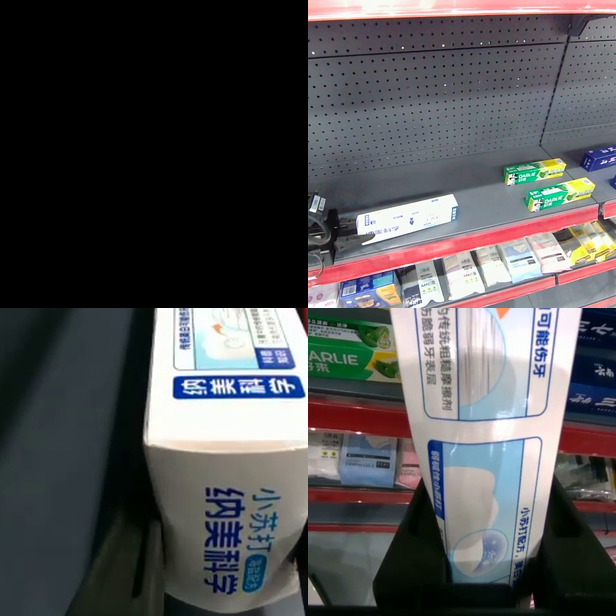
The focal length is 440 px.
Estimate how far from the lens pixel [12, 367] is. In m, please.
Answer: 0.245 m
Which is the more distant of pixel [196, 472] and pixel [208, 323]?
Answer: Pixel [208, 323]
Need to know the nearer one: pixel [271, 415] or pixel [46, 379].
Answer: Pixel [271, 415]
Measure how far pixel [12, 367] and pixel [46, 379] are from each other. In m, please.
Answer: 0.022 m
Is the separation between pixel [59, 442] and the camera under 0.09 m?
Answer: Nope
